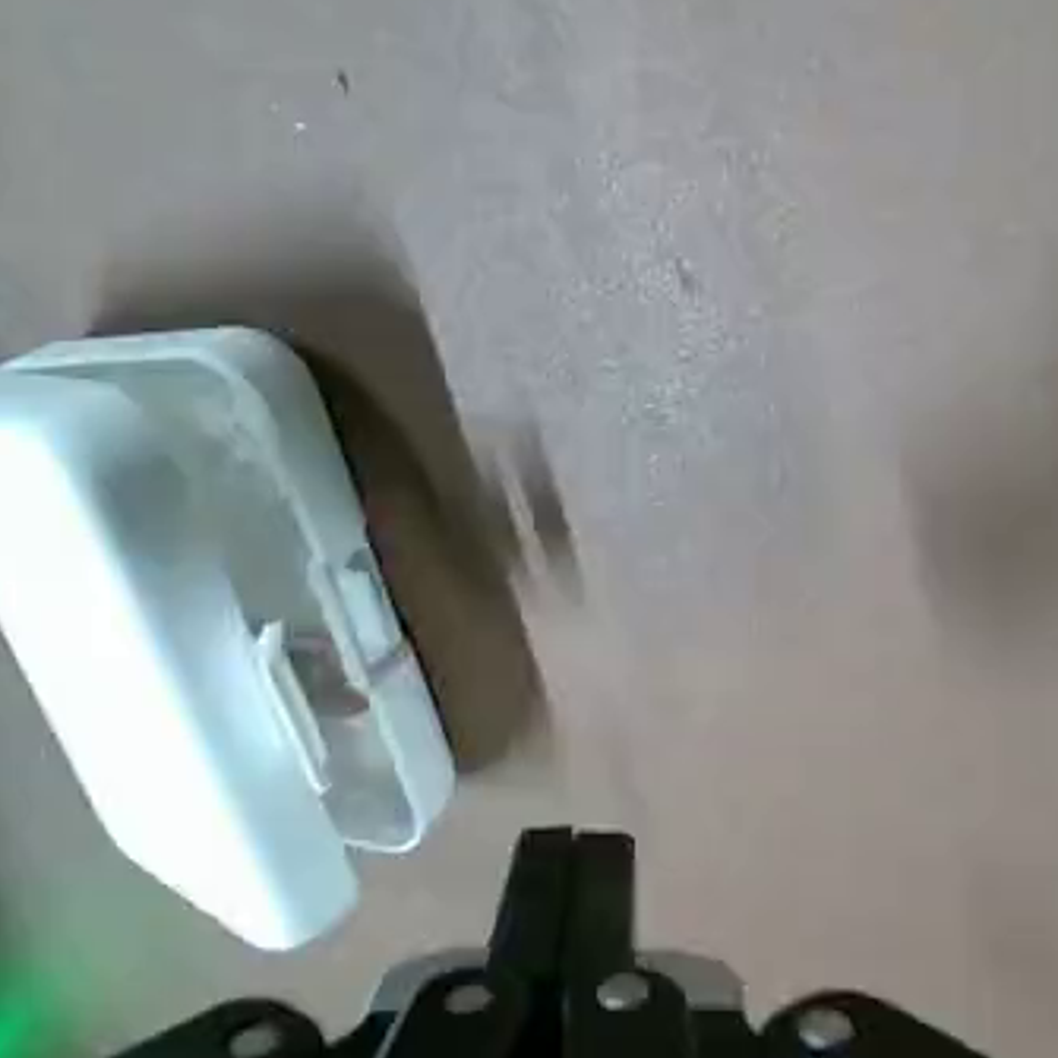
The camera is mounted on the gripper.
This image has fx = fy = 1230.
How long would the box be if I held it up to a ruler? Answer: 12 cm
